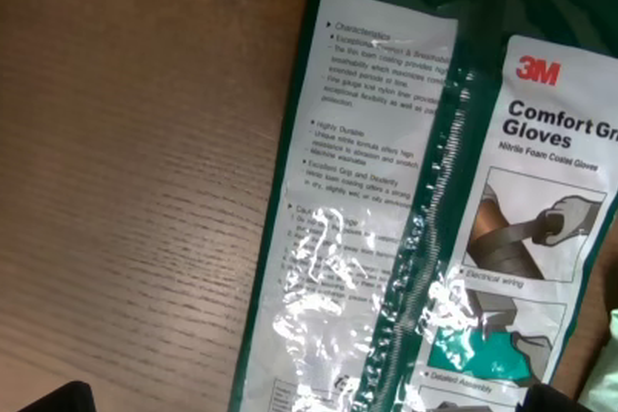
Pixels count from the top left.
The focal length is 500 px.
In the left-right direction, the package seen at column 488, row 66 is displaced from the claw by 6.7 cm to the right.
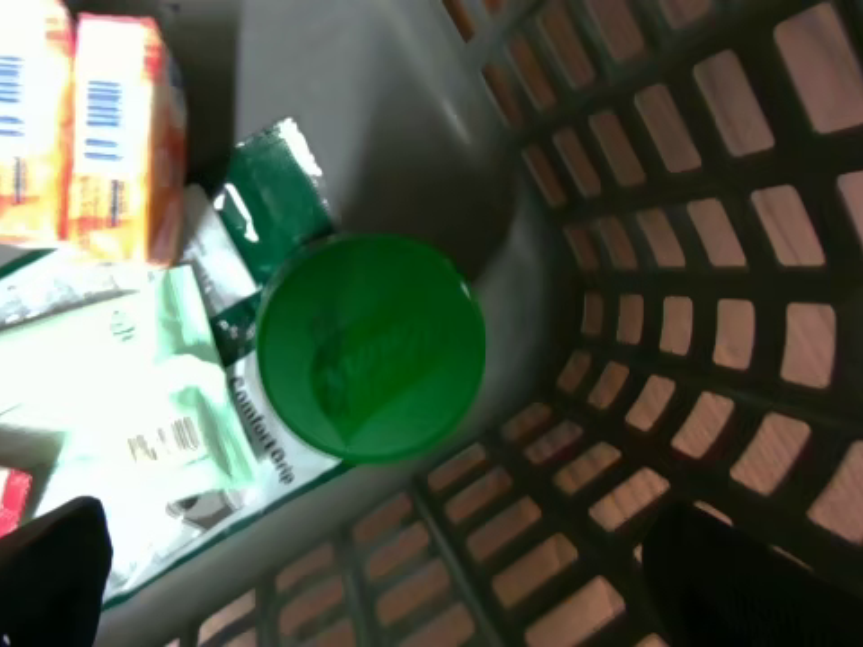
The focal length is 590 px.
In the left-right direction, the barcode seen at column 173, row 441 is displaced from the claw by 7.2 cm to the left.
